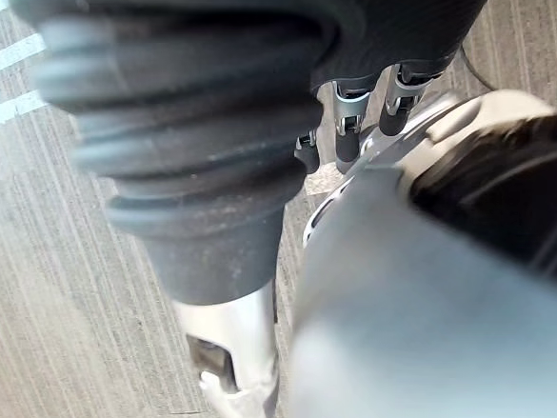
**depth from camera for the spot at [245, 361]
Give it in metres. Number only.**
0.070

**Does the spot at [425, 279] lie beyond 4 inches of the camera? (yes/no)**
no

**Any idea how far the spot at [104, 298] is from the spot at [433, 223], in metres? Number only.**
0.853

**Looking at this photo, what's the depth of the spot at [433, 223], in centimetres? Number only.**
8.0

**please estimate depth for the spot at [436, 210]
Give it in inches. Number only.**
3.3

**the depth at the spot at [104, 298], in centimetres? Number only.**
73.0

